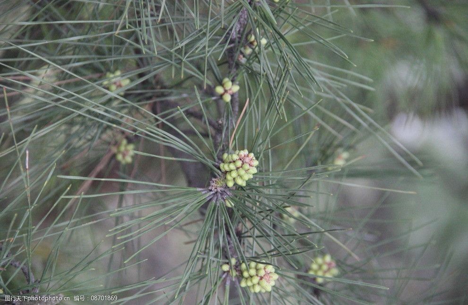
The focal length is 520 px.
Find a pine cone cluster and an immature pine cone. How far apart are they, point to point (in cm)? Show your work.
Pine cone cluster: at (252, 275), depth ≈ 37.0 cm
Immature pine cone: at (238, 167), depth ≈ 34.6 cm
Gap in the image plane ≈ 7.8 cm
Depth gap = 37.0 - 34.6 = 2.4 cm
Straight-line distance = √(gap in the image plane² + depth gap²) = √(7.8² + 2.4²) = 8.2 cm
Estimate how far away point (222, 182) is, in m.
0.36
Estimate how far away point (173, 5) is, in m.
0.42
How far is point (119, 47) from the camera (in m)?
0.47
